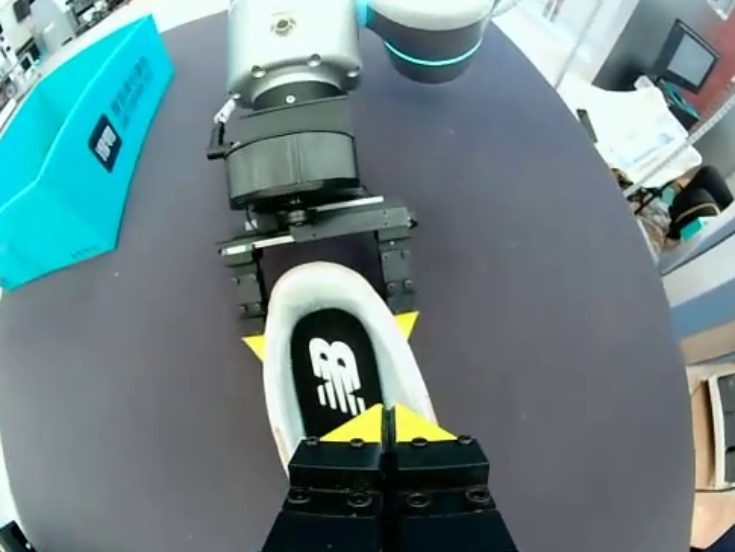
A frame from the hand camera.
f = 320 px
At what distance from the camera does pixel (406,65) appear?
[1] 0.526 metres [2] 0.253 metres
[2] 0.253 metres
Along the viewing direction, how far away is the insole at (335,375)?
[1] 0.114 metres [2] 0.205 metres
[2] 0.205 metres
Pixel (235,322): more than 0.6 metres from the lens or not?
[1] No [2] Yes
[1] No
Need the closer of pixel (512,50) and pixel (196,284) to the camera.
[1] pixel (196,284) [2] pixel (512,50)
[1] pixel (196,284)
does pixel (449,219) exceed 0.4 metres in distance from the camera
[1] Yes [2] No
[2] No
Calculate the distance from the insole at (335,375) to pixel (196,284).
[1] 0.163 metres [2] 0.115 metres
[1] 0.163 metres
